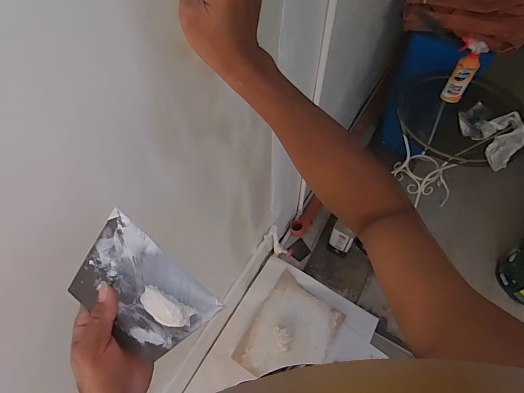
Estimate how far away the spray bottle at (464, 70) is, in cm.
124.2
